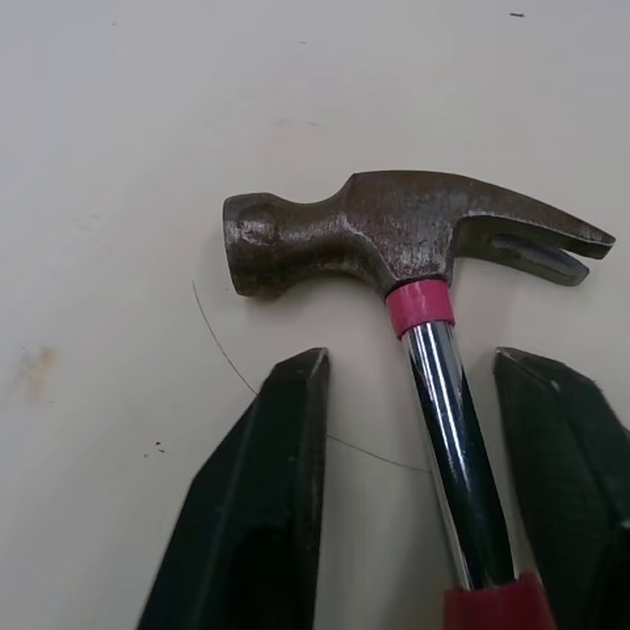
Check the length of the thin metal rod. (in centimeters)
4.3

